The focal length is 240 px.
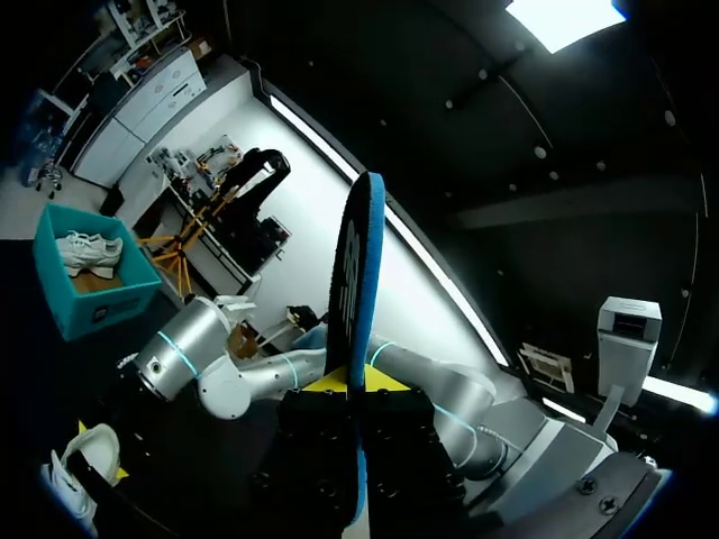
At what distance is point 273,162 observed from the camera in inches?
82.16

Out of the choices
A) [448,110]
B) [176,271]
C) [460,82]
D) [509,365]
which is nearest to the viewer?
[460,82]

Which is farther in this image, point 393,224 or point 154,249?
point 393,224

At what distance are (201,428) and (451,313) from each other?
380.7 cm

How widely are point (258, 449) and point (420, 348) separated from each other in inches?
132.00

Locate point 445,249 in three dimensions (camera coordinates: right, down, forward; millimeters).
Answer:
(1243, -361, 3200)

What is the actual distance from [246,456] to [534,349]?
11.860 ft

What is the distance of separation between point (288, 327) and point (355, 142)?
2455 mm

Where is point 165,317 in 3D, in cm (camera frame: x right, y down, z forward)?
(-67.2, 14.7, 62.1)

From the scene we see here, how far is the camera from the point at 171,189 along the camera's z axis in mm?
2085

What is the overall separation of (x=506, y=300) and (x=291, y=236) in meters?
3.564

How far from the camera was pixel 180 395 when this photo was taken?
43.3 centimetres

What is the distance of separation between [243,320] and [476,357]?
399.8cm

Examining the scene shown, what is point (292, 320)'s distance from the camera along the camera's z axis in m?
2.466

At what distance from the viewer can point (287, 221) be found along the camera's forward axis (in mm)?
2930

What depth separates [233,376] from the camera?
1.134 ft

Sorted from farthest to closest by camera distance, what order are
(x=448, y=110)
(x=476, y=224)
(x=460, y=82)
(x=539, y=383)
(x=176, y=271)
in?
(x=539, y=383) → (x=476, y=224) → (x=176, y=271) → (x=448, y=110) → (x=460, y=82)

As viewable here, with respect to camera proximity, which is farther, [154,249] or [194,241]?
[194,241]

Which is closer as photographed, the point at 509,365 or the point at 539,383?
the point at 539,383

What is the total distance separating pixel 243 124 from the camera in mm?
2685

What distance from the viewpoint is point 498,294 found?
345.9 cm

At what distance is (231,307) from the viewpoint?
2209mm

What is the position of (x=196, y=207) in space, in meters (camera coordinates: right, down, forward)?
(-1.905, -0.803, 2.246)
